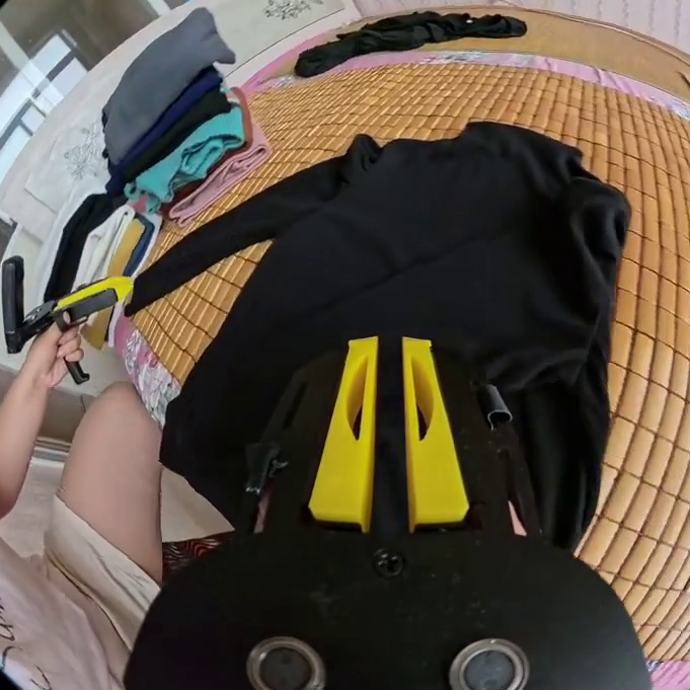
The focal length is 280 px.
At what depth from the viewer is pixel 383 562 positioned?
45mm

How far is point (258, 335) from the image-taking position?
0.31m

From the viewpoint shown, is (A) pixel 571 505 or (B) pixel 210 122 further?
(B) pixel 210 122

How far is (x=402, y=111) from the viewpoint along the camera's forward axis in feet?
1.23

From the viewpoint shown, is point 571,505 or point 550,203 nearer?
point 571,505

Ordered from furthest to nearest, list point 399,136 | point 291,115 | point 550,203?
point 291,115
point 399,136
point 550,203

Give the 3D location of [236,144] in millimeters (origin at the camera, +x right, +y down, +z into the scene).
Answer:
(-201, -344, 410)

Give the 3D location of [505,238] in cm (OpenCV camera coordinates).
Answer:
(15.2, -10.4, 23.5)

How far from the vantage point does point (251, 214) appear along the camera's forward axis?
1.273 feet

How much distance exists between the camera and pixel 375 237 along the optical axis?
0.969 feet

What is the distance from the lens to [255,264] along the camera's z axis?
0.36 metres

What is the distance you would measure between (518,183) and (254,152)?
0.45 metres

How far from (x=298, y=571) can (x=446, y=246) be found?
0.28 metres

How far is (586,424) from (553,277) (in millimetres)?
129

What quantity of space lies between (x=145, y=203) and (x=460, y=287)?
595 mm

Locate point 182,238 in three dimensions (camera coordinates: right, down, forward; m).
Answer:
(-0.306, -0.192, 0.467)

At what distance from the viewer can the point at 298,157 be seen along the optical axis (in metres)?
0.42

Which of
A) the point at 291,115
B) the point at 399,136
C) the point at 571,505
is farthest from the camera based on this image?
the point at 291,115

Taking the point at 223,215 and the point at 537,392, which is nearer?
the point at 537,392

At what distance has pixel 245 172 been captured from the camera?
18.24 inches

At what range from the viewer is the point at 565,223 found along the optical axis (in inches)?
7.31

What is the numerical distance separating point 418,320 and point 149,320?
0.47 m

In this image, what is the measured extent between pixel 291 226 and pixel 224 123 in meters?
0.27
